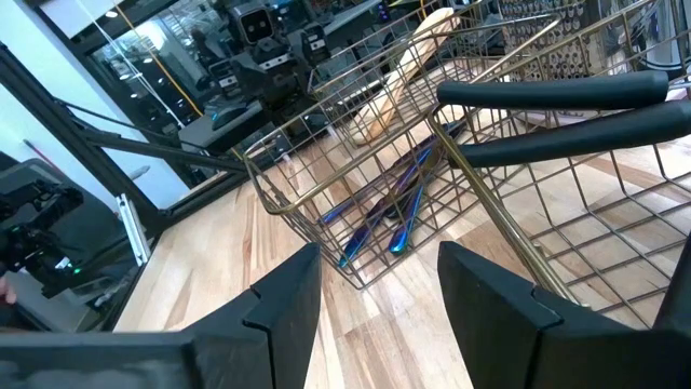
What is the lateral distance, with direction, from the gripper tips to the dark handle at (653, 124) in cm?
13.6 centimeters right
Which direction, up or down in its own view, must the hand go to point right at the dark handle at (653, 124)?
up
